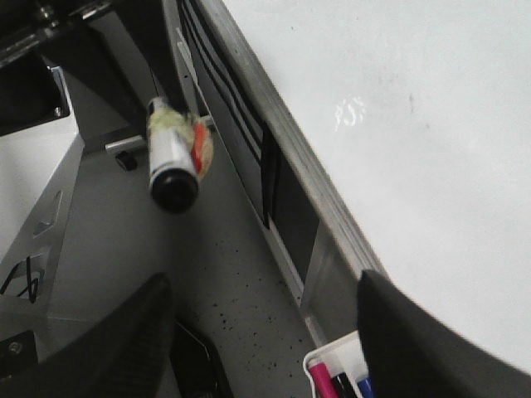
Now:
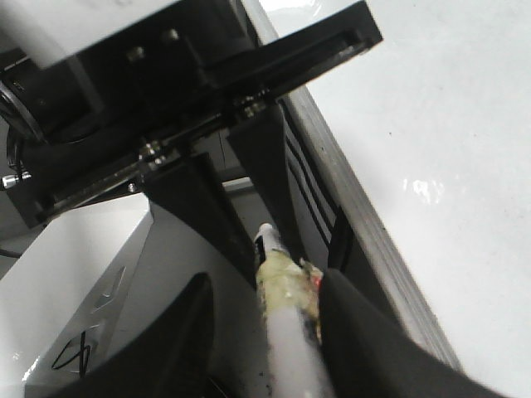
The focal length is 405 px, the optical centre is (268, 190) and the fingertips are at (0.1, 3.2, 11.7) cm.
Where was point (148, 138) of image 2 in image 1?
[42, 3]
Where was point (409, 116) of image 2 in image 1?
[306, 9]
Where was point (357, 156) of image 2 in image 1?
[266, 54]
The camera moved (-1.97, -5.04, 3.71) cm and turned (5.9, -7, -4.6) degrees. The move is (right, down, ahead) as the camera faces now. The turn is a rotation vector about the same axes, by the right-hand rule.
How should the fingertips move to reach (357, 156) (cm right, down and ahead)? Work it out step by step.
Same point in image 1: (266, 54)
Lens distortion: small
With the camera's turn undone = (266, 54) rotated by (-5.9, 7, 4.6) degrees = (324, 100)
Shift in y = 100 − 156 = -56 px
Pixels from centre = 100 − 190 = -90 px
Depth = (focal length × move down − pixels from centre × move ahead) / shift = (405 × (-5.04) − (-90) × 3.71) / (-56) = (-2041.2 − (-333.9)) / (-56) = -1707.3 / (-56) = 30.5 cm
Right of the camera = (x − centre x) × depth / focal length = (357 − 268) × 30.5 / 405 = 6.7 cm
Down from the camera = (y − centre y) × depth / focal length = (156 − 190) × 30.5 / 405 = -2.6 cm
From the fingertips = (right, down, depth) − fingertips = (6.7, -2.6, 30.5) − (0.1, 3.2, 11.7) = (6.6, -5.8, 18.8) cm
Is that point where the fingertips would close? no
